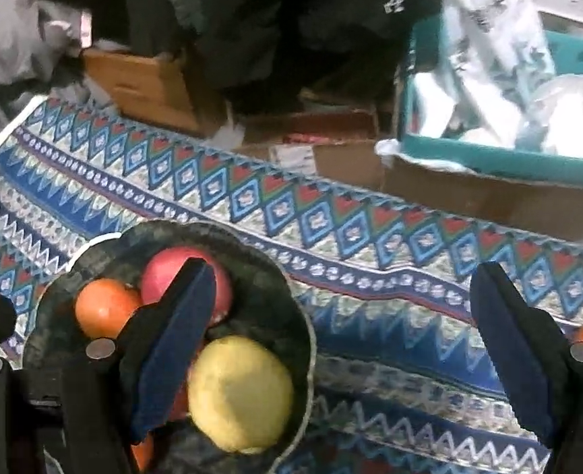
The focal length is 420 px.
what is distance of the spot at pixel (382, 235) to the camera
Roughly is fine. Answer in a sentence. Judging by eye, the spot at pixel (382, 235) is 355mm from the camera.
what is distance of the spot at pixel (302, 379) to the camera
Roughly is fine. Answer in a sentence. Judging by eye, the spot at pixel (302, 379) is 264mm from the camera.
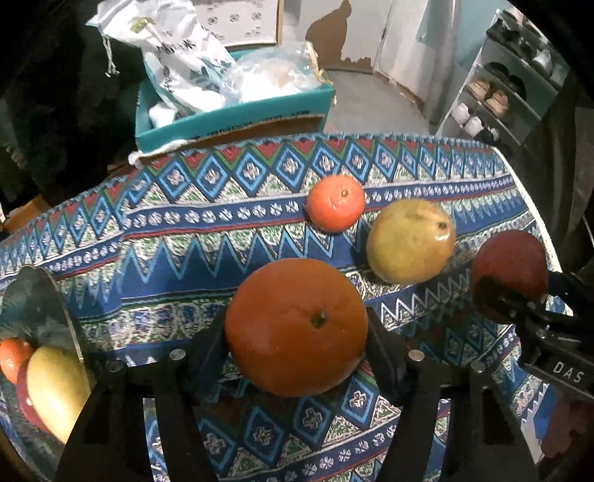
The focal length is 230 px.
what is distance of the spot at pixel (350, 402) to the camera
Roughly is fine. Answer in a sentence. Judging by eye, the spot at pixel (350, 402) is 134mm from the camera.
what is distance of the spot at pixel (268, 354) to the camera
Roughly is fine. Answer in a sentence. Judging by eye, the spot at pixel (268, 354) is 77mm from the camera.
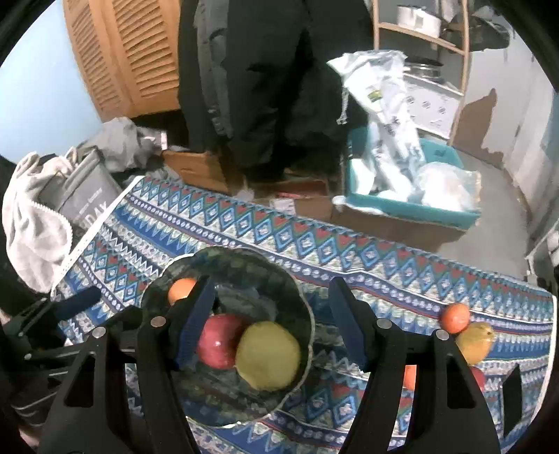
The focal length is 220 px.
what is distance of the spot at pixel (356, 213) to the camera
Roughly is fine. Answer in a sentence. Judging by eye, the spot at pixel (356, 213) is 440mm from the camera.
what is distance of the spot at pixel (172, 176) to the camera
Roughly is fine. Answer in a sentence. Judging by eye, the spot at pixel (172, 176) is 884mm from the camera.
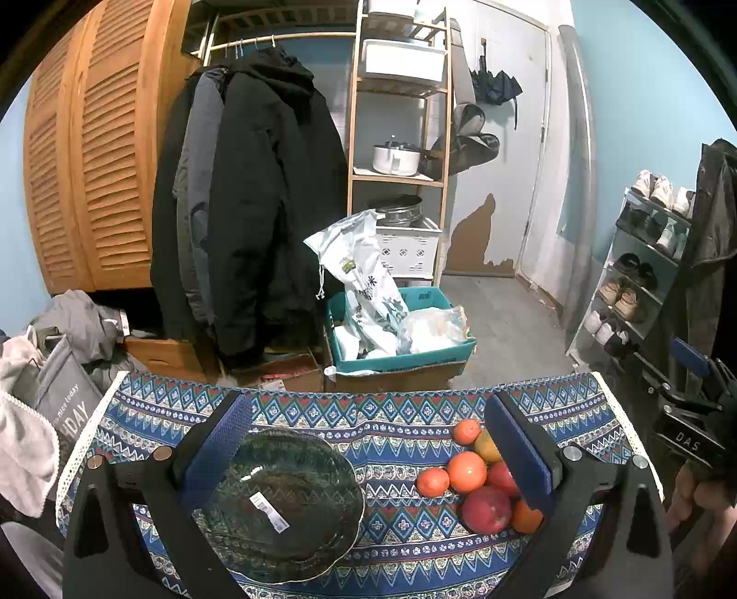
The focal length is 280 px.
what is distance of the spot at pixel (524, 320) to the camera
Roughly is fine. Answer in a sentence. Judging by eye, the spot at pixel (524, 320) is 1429mm from the camera.
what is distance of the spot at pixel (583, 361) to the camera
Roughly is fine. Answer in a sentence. Judging by eye, the spot at pixel (583, 361) is 1087mm from the camera.
